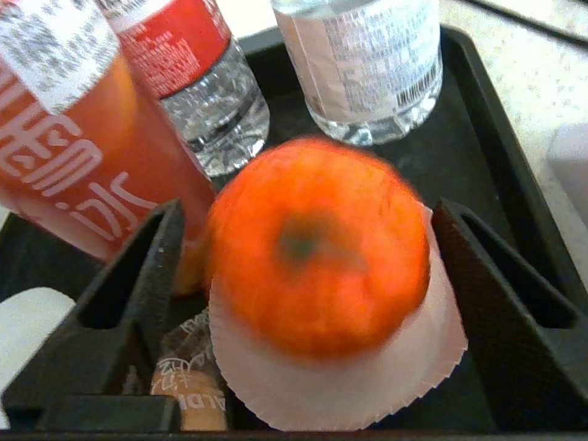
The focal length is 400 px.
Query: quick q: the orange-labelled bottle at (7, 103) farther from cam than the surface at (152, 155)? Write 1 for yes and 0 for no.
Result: 0
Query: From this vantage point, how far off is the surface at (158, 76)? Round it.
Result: 0.19 m
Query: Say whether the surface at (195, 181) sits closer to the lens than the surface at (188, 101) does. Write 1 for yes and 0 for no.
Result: 1
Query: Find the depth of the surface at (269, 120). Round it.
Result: 0.25 m
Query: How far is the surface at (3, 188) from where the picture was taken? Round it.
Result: 0.12 m
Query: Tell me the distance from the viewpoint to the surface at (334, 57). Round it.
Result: 0.17 m
